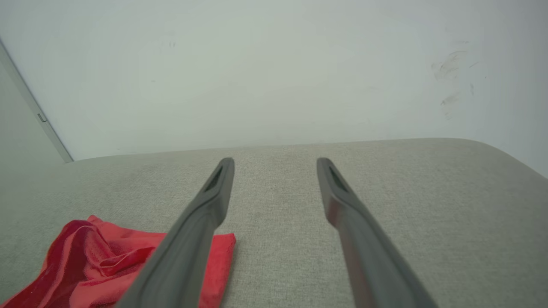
1. Which one is more distant from the lens: the garment seen at [107, 261] or point [387, 182]?
Point [387, 182].
2. Between the garment seen at [107, 261] and point [275, 114], how far is it?
21.2 in.
3. Can you tell me whether point [237, 194] or point [138, 17] is closer to the camera?
Point [237, 194].
4. please estimate depth for point [97, 278]
7.2 in.
5. Report the depth value at point [258, 272].
8.2 in.
6. Tell me the distance from the viewpoint to point [486, 63].
19.6 in.
7. Guess how far point [275, 114] is from the lens.
25.7 in.
